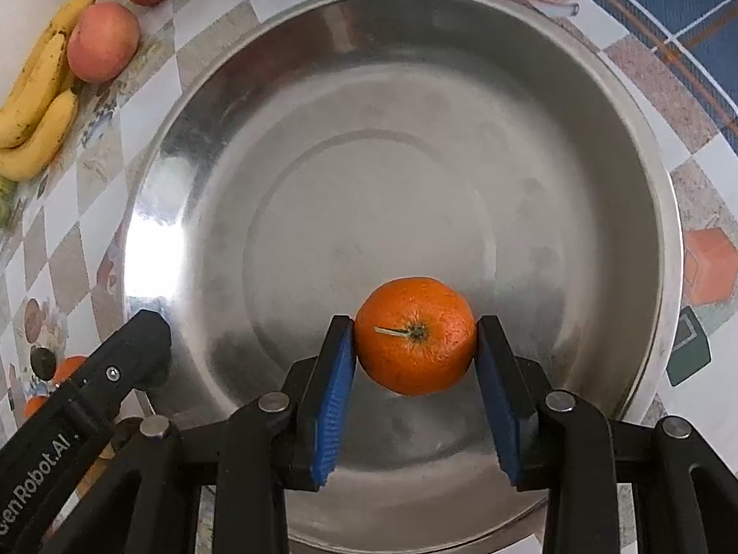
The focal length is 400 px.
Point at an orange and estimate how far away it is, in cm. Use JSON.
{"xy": [414, 328], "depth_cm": 10.7}
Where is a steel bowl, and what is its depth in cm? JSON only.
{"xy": [388, 131], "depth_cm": 17.0}
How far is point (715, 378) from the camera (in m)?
0.11
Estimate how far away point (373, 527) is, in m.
0.11
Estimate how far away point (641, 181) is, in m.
0.11
